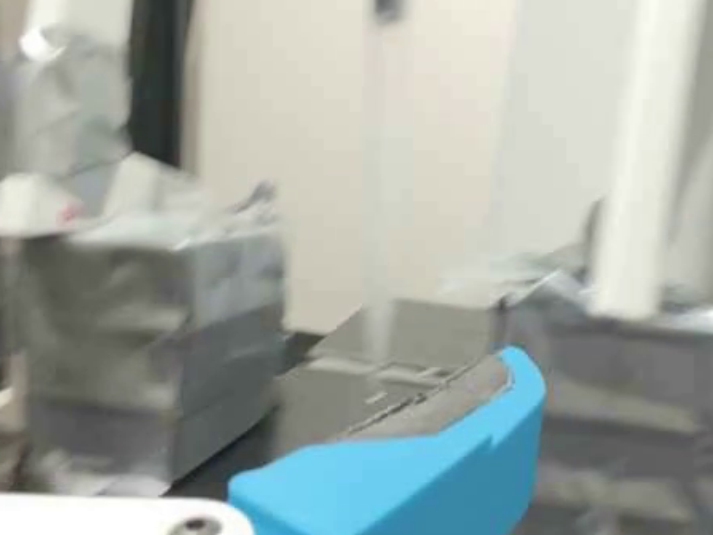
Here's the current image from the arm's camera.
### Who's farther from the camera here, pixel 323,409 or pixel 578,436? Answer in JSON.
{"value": "pixel 323,409"}

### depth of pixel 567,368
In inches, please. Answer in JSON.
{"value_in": 10.1}

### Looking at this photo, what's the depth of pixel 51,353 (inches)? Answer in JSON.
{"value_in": 13.5}

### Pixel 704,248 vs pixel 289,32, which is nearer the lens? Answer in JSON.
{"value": "pixel 704,248"}

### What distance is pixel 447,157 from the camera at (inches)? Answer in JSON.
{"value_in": 44.5}

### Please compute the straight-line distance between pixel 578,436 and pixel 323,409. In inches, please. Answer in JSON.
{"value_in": 8.1}

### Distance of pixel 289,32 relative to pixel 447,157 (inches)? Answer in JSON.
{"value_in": 13.5}

